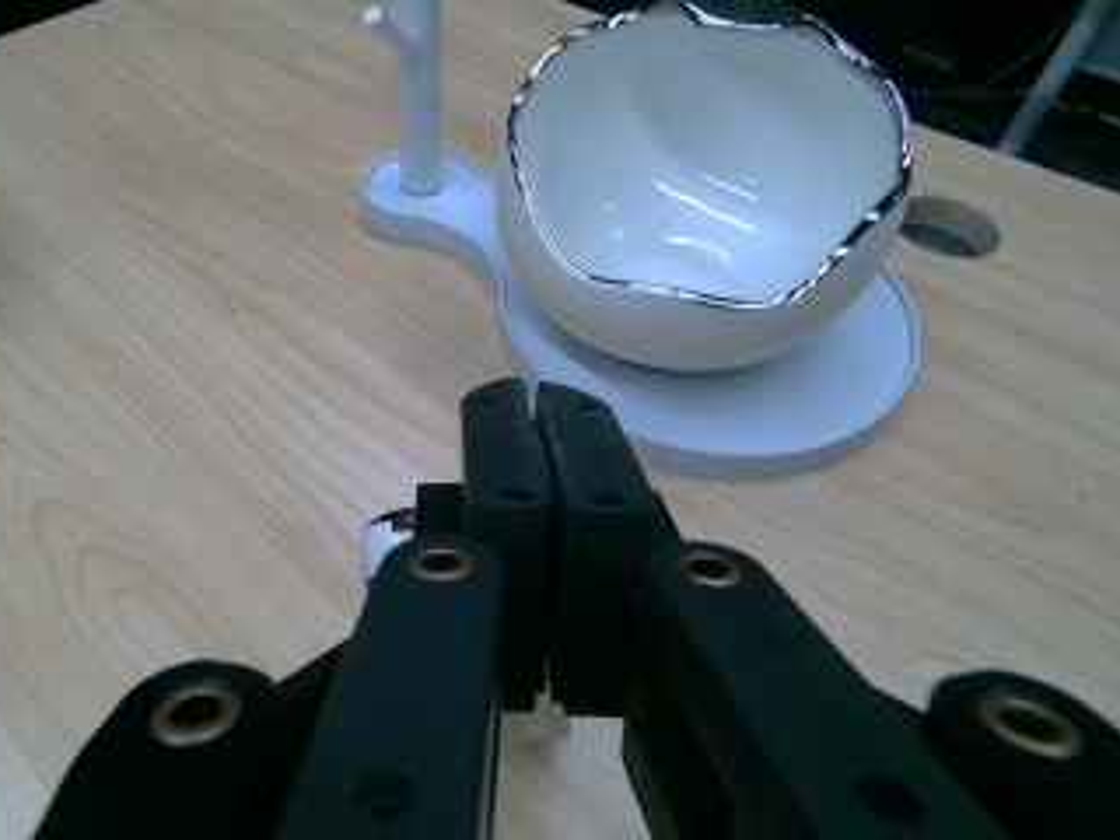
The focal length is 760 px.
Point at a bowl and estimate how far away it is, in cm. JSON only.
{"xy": [701, 176], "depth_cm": 30.7}
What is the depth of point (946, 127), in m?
1.608
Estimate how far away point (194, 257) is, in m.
0.354
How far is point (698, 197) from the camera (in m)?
0.307
